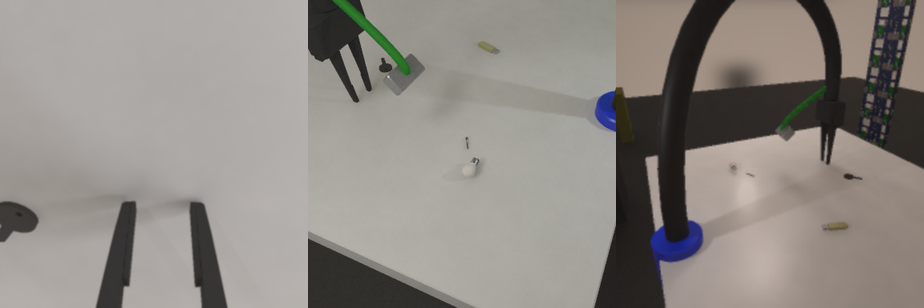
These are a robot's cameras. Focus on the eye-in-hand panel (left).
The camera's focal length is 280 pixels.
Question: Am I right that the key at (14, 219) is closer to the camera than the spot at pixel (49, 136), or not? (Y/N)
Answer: N

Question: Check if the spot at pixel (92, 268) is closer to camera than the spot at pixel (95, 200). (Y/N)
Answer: N

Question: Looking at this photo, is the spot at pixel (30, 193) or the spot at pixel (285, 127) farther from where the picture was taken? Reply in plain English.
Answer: My answer is the spot at pixel (30, 193).

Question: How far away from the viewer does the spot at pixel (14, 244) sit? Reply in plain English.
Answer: Depth: 8 inches.

